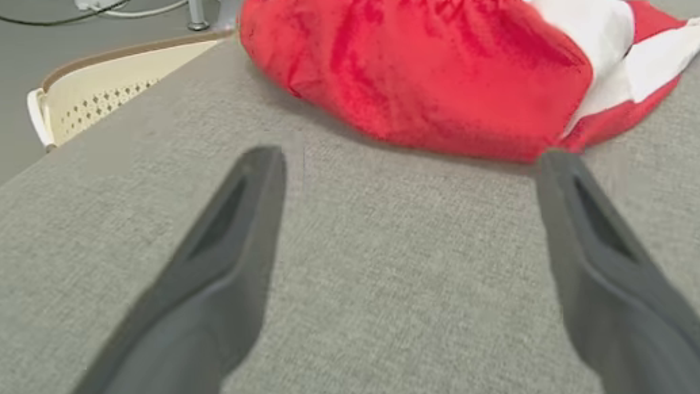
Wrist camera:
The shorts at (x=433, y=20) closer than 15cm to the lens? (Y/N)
N
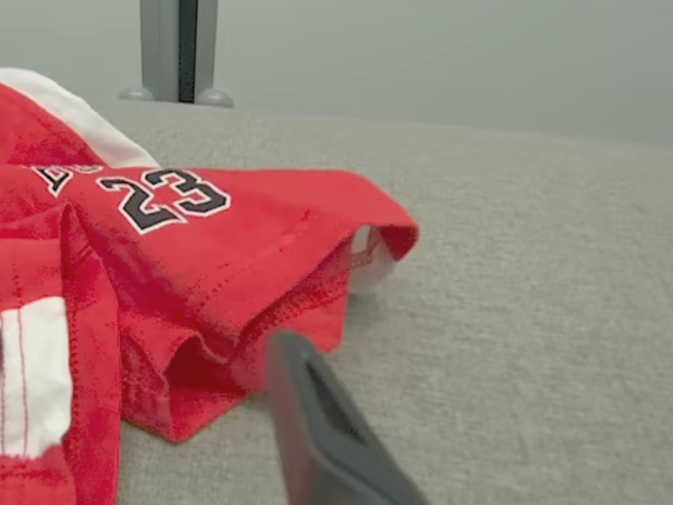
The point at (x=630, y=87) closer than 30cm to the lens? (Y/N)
N
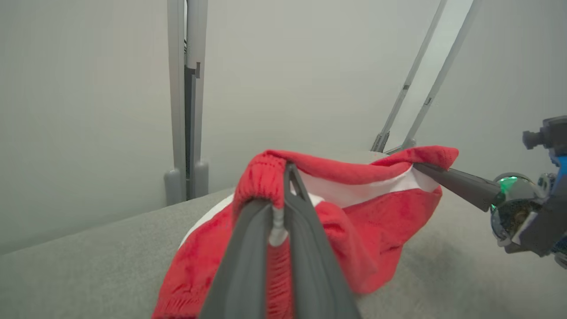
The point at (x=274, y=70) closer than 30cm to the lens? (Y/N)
N
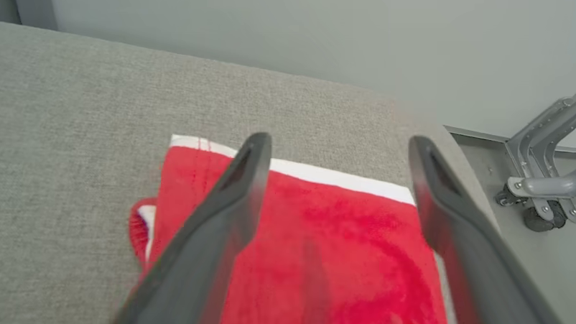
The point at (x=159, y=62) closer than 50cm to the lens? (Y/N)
Y
